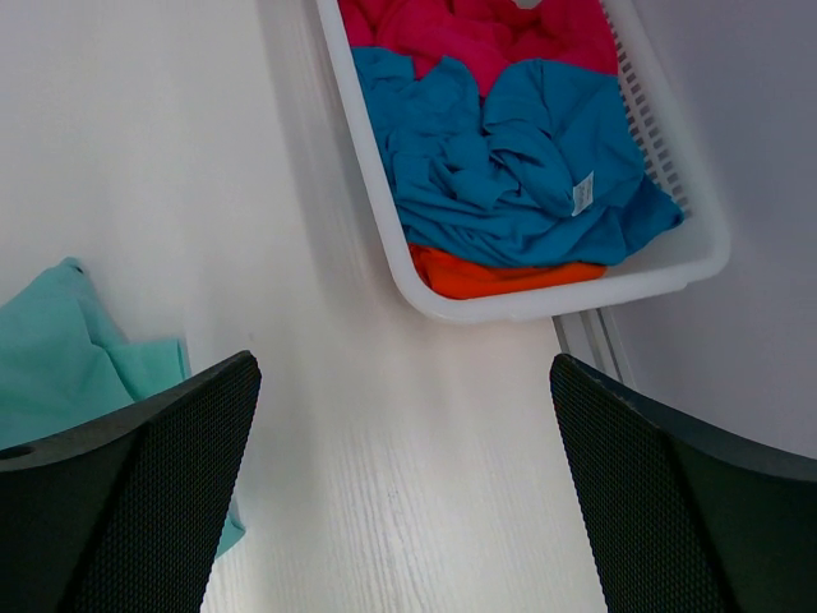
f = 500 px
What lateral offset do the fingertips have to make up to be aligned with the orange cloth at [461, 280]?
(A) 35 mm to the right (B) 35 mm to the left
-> (A)
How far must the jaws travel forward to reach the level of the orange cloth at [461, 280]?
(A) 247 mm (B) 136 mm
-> (B)
